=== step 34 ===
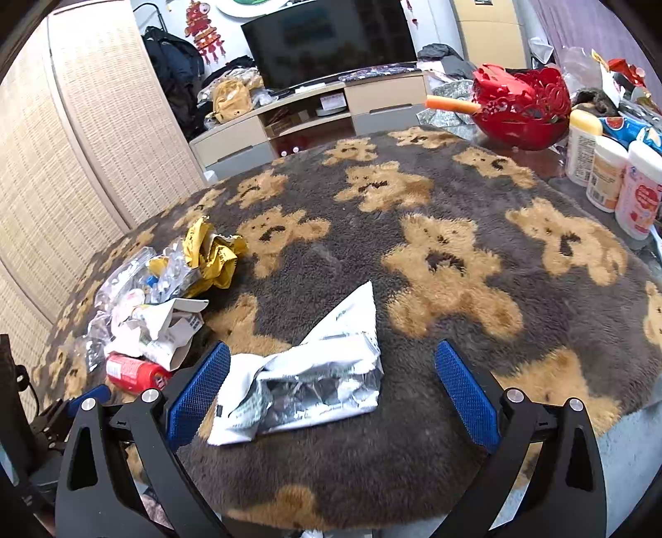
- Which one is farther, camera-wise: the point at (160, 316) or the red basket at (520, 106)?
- the red basket at (520, 106)
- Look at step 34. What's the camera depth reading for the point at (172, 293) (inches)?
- 7.3 inches
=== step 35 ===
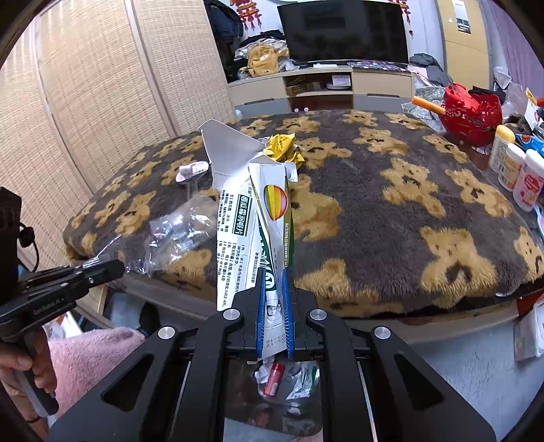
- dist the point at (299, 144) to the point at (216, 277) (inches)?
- 12.0 inches
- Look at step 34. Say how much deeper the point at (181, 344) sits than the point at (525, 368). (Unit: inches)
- 2.1 inches
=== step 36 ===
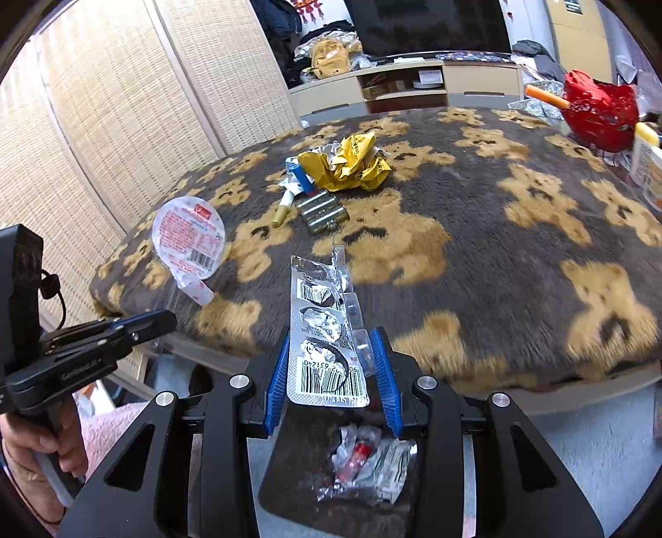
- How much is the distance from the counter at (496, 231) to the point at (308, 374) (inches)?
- 7.1 inches
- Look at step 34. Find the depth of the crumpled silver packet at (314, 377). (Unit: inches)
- 4.5 inches
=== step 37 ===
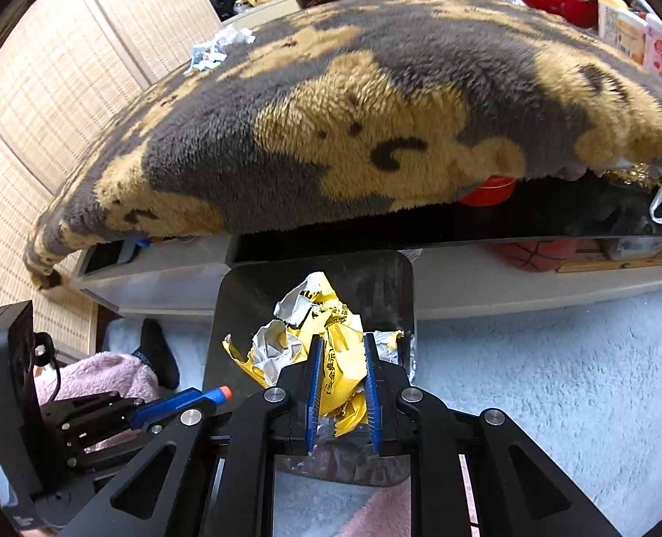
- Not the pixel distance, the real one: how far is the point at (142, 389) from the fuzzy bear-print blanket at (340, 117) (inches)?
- 20.1 inches
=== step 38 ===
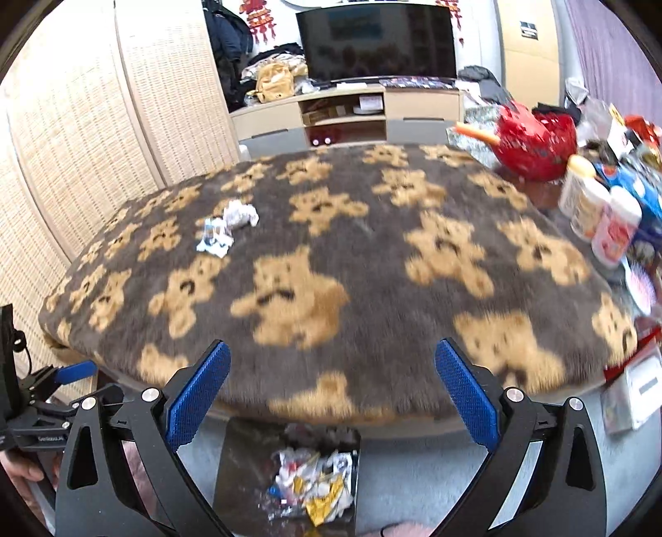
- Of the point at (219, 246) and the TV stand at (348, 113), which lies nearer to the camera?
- the point at (219, 246)
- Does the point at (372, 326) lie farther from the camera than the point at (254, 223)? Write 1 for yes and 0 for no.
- 0
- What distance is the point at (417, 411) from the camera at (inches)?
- 6.3 inches
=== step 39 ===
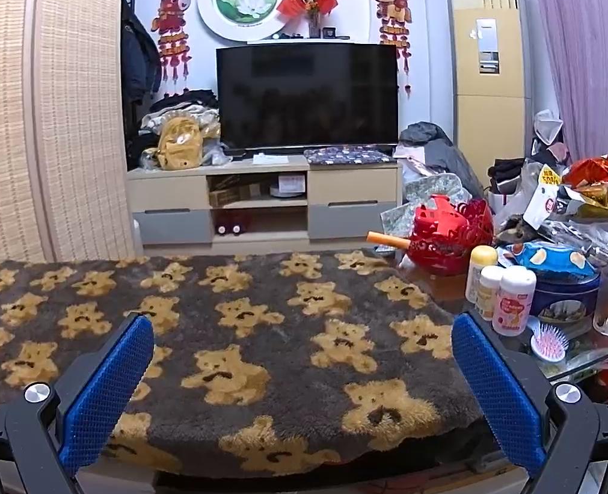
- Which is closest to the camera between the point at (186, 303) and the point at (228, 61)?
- the point at (186, 303)
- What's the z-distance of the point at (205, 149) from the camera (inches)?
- 75.3 inches
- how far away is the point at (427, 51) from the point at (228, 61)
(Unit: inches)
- 51.0 inches
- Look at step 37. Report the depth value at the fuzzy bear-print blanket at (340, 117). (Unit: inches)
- 4.3 inches
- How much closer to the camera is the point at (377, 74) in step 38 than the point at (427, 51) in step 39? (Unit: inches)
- 29.5 inches
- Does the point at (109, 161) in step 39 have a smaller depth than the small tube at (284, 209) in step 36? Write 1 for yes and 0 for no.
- 0
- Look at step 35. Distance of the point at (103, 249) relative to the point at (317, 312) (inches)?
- 16.0 inches
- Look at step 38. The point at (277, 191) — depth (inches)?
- 16.6 inches
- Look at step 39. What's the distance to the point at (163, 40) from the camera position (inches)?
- 78.8 inches
